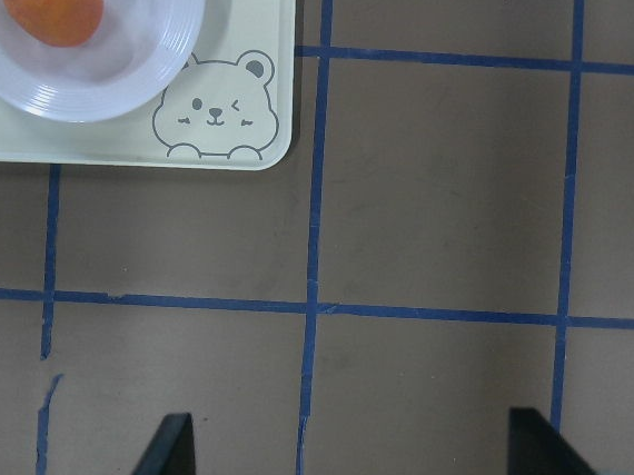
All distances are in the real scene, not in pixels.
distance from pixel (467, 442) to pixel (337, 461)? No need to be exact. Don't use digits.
Thirteen centimetres.
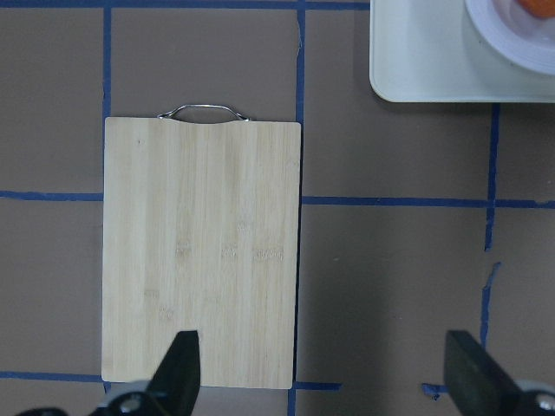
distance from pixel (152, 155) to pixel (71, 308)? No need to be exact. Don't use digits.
Twenty-two centimetres.
